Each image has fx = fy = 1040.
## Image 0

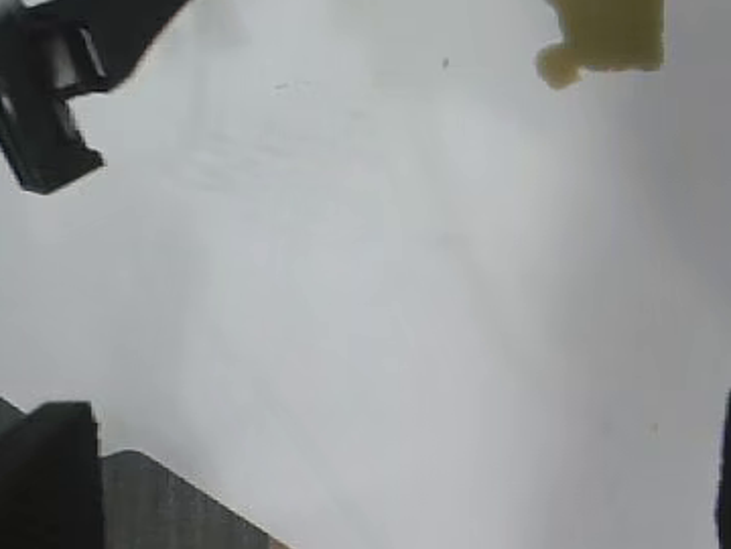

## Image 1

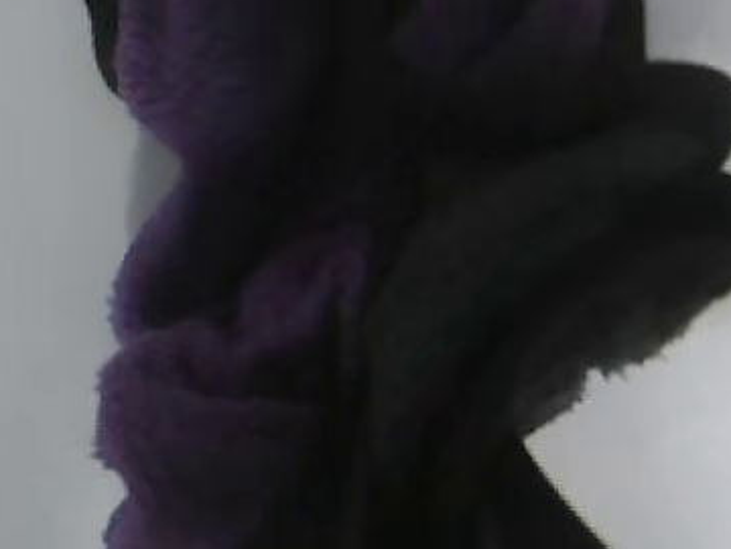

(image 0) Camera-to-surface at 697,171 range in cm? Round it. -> 32 centimetres
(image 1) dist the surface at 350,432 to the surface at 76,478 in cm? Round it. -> 10 centimetres
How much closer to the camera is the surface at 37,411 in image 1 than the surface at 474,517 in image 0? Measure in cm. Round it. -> 21 centimetres
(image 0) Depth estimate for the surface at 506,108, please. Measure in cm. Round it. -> 37 centimetres
